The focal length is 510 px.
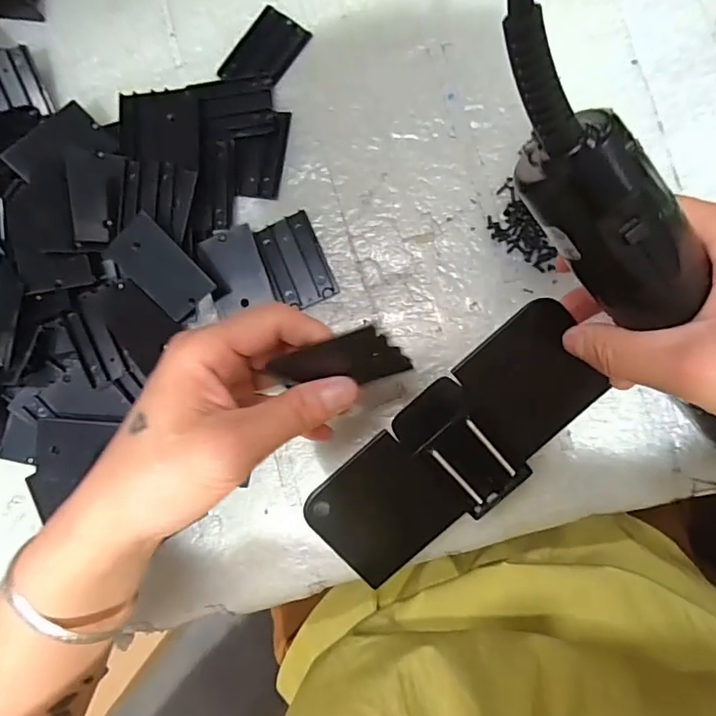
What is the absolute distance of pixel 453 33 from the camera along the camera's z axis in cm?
30.2

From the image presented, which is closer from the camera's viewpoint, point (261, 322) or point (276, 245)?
point (261, 322)

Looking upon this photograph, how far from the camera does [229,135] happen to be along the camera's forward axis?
1.000 feet

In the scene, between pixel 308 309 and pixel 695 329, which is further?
pixel 308 309

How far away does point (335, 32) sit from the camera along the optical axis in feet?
1.022

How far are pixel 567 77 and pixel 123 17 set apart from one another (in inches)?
11.30

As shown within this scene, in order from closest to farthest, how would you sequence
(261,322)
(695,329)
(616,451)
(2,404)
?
(695,329), (261,322), (616,451), (2,404)

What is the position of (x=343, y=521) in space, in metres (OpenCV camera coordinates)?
(-0.007, 0.081, 0.250)

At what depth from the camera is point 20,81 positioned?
320mm

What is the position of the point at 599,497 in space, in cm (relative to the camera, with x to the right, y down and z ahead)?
(13.1, 7.6, 27.5)

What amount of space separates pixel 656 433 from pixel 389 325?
155mm

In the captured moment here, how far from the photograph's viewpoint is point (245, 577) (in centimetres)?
30.0

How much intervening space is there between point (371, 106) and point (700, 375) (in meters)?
0.232

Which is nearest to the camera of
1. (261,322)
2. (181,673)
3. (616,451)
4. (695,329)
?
(695,329)

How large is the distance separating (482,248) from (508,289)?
0.092 feet

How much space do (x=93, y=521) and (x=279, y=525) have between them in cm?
12.0

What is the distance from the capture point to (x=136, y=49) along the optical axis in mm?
331

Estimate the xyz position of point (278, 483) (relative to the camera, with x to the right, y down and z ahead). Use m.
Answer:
(-0.047, 0.074, 0.299)

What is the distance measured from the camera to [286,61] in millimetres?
311

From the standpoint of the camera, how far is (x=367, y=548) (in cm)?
25.8

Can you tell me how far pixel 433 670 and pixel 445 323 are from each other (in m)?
0.173

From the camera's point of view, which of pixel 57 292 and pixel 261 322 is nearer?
pixel 261 322

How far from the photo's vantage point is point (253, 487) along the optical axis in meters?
0.299
